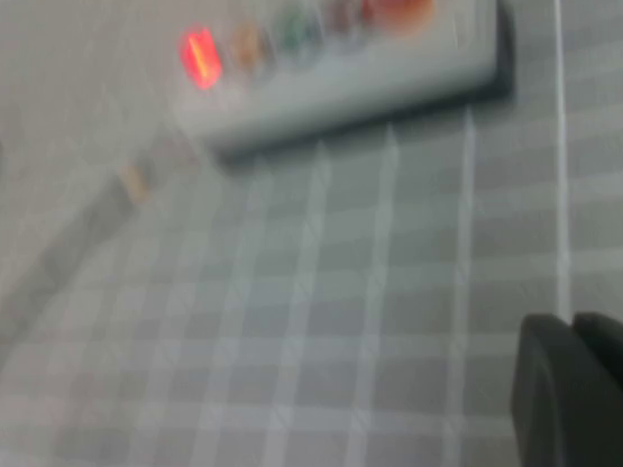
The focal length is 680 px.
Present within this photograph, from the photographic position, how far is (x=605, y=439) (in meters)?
0.069

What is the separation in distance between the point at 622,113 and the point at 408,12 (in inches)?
4.40

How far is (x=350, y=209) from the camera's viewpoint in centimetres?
39.0

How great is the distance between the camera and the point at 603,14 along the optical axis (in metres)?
0.355

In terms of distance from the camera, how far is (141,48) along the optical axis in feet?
1.945

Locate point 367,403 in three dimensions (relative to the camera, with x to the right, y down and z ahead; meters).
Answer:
(0.028, 0.084, 0.334)

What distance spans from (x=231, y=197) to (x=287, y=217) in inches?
2.19

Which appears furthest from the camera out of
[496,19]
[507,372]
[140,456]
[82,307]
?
[82,307]

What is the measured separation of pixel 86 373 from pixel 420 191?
0.256m

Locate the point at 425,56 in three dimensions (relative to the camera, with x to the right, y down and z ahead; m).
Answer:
(0.055, -0.085, 0.327)

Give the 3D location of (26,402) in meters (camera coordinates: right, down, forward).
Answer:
(-0.202, 0.120, 0.482)

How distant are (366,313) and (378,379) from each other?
36 millimetres

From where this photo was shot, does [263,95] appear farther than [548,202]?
Yes

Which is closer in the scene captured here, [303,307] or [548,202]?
[548,202]

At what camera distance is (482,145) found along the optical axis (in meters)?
0.360

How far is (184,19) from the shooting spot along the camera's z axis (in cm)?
57.5

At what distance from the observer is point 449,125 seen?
14.85 inches

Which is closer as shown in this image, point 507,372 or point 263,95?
point 507,372

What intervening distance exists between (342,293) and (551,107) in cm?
14.4

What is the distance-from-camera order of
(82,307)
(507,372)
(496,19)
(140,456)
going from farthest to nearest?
(82,307), (140,456), (496,19), (507,372)

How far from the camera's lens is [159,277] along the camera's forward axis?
0.457 metres

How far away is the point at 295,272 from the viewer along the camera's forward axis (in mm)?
394

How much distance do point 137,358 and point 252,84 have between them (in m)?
0.189
